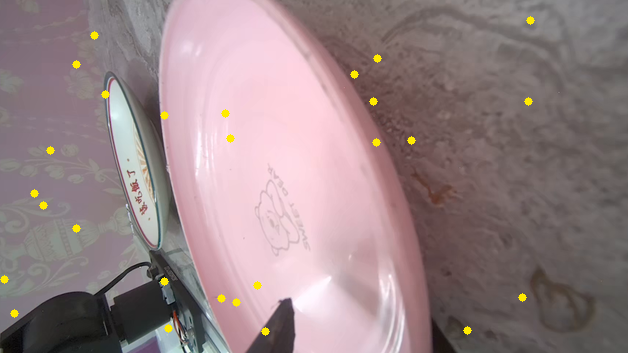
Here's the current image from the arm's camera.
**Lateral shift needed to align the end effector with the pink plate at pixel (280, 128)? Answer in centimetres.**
2.8 cm to the left

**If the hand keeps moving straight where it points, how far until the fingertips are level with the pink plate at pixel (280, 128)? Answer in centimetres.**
4.4 cm

